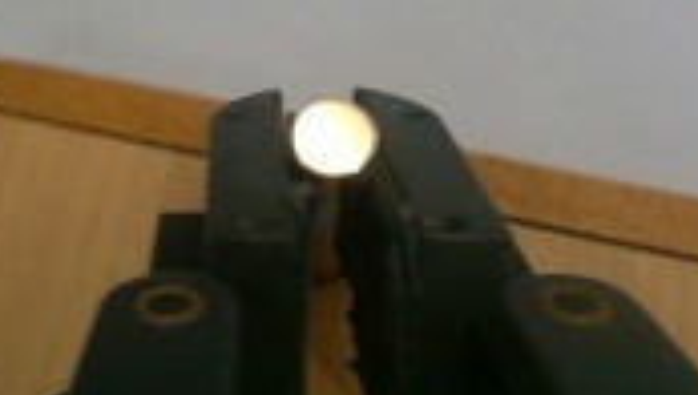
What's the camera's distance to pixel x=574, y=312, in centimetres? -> 7.6
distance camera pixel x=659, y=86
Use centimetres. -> 16.0
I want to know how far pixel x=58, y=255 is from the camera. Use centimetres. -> 13.9
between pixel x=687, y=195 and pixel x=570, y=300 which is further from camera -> pixel x=687, y=195
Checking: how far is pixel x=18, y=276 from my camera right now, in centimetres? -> 13.7
